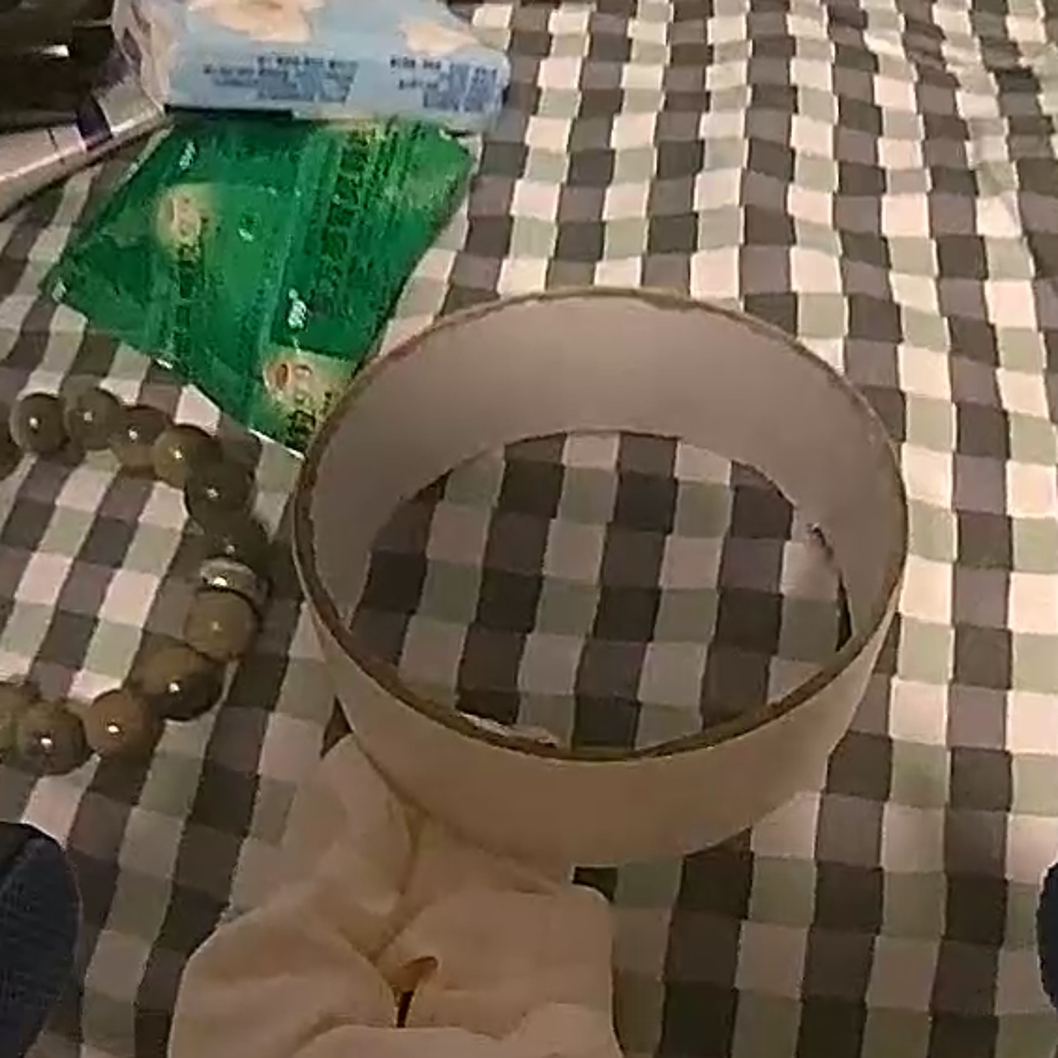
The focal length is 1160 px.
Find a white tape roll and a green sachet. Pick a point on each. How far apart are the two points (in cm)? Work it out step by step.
White tape roll: at (539, 366), depth ≈ 18.4 cm
Green sachet: at (257, 246), depth ≈ 20.3 cm
Difference in the image plane ≈ 5.7 cm
Depth difference = 20.3 − 18.4 = 1.9 cm
Straight-line distance = √(difference in the image plane² + depth difference²) = √(5.7² + 1.9²) = 6.0 cm
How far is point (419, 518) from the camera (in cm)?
19.0
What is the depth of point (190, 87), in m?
0.196
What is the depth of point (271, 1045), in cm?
11.7
